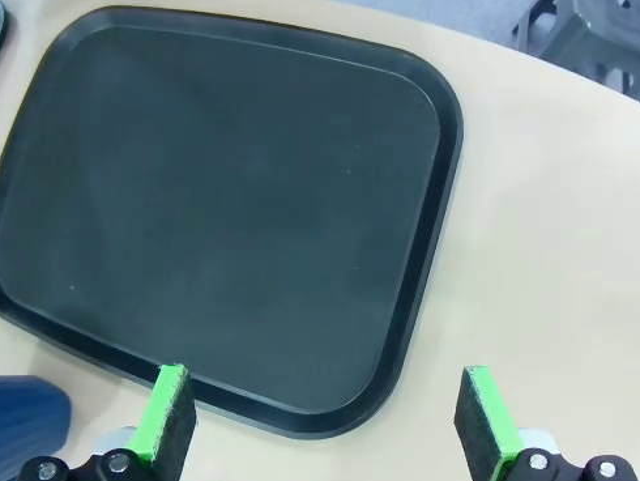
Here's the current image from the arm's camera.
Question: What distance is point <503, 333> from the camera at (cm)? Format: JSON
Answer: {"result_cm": 29}

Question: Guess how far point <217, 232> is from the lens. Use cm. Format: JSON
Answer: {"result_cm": 31}

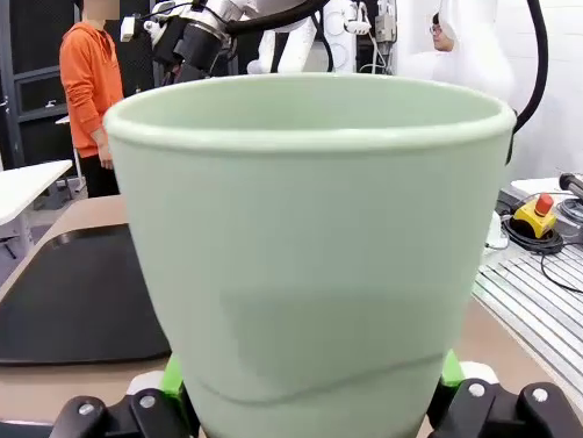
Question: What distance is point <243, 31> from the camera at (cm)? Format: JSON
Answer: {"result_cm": 55}

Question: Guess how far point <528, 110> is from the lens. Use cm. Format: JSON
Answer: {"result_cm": 68}

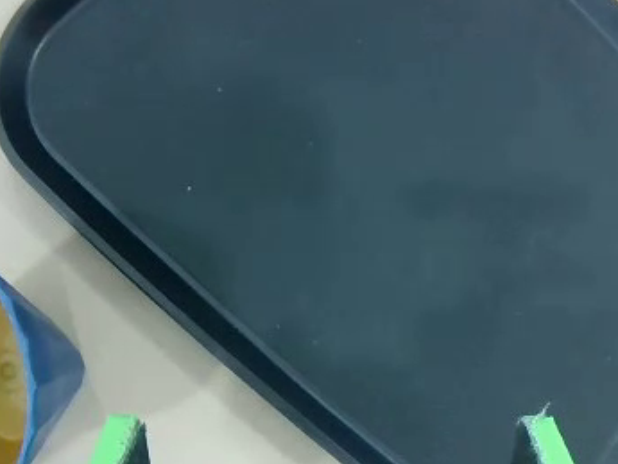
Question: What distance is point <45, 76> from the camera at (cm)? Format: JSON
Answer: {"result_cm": 26}

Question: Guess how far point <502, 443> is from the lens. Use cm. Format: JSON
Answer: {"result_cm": 27}

